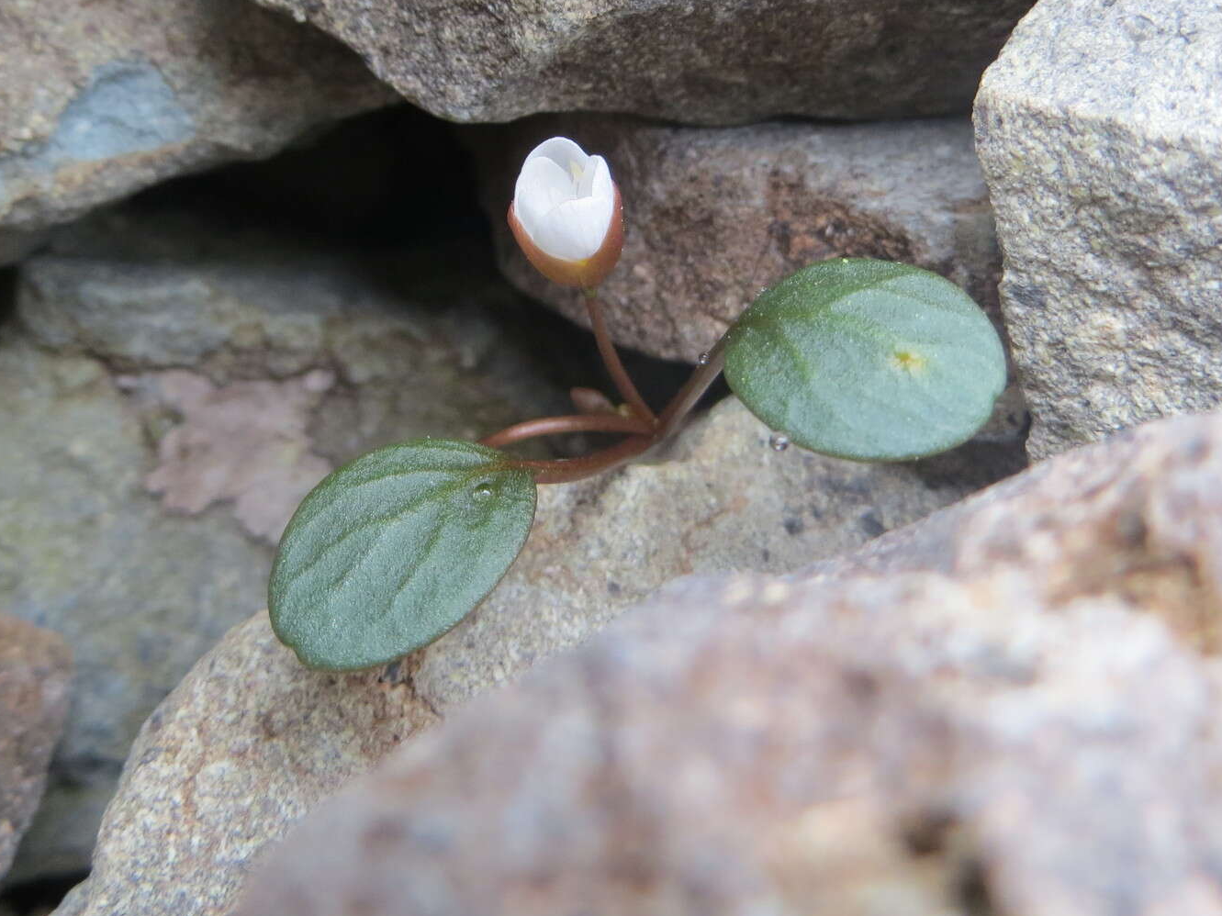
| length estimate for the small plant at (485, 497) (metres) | 0.05 |
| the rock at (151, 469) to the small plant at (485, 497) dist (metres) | 0.04 |
